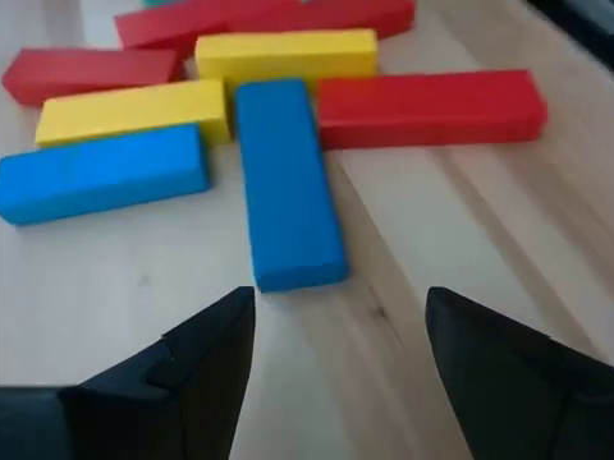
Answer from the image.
[request] If we keep only the pixel columns to the right of the yellow block seen at x=81, y=116's center, is the blue block seen at x=297, y=247's center kept?
1. no
2. yes
[reply] 2
[request] A horizontal line sweeps down the photo from the top edge. Which of the blue block seen at x=297, y=247 or the yellow block seen at x=81, y=116 does it touch first?
1. the blue block
2. the yellow block
[reply] 2
[request] With the camera looking straight north, which compass direction, west or east, leads from the blue block seen at x=297, y=247 toward the yellow block seen at x=81, y=116?
1. east
2. west
[reply] 2
[request] If y coordinates were measured upward from the bottom edge of the photo, which of the yellow block seen at x=81, y=116 or the blue block seen at x=297, y=247 would have the larger y?
1. the yellow block
2. the blue block
[reply] 1
[request] Taking x to grow rightward, would the offset dx = x_object - x_centre for the red block seen at x=476, y=107 be positive or negative?
1. negative
2. positive
[reply] 2
